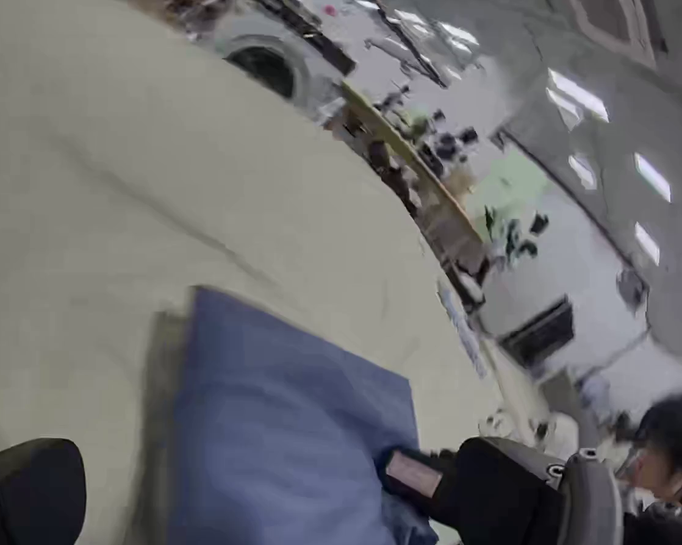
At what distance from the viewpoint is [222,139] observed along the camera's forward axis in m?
0.46

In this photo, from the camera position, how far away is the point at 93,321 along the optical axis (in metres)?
0.16

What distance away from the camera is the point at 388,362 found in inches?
16.75

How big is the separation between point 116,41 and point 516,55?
7.36 meters

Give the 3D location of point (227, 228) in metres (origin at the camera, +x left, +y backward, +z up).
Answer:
(0.111, -0.327, 0.044)

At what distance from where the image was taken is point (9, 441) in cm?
8.7

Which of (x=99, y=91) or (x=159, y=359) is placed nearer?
(x=159, y=359)

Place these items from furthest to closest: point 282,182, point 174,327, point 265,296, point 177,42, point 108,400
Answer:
1. point 177,42
2. point 282,182
3. point 265,296
4. point 174,327
5. point 108,400

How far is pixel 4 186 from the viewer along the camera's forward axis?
0.479ft

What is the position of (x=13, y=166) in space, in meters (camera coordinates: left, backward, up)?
(0.223, -0.159, 0.078)

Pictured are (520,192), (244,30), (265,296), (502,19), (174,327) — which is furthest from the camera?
(502,19)

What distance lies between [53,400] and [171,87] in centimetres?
51.3

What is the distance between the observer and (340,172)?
885 mm

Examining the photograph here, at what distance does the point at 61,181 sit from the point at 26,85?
15.1 cm

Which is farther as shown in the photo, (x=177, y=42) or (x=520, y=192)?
(x=520, y=192)

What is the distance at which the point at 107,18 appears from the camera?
0.47m

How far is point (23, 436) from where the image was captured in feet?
0.31

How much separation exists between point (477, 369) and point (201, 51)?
43.80 inches

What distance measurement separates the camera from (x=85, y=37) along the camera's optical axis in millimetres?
350

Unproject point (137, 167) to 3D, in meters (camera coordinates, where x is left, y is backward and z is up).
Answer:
(0.184, -0.272, 0.100)

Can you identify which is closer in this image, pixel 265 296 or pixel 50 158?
pixel 50 158

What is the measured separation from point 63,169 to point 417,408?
458 millimetres

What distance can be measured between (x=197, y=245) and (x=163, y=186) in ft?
0.23
